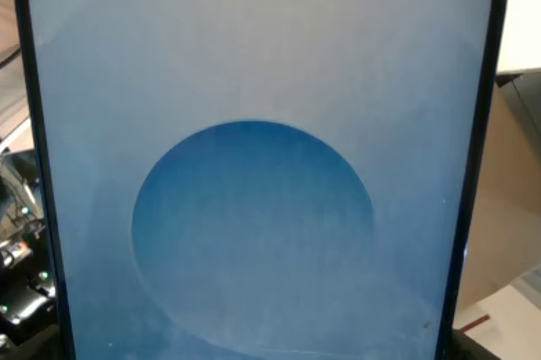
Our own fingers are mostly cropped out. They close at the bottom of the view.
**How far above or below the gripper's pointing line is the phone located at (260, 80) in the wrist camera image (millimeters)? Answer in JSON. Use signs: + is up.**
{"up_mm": 57}

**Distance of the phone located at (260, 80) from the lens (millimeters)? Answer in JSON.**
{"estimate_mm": 72}

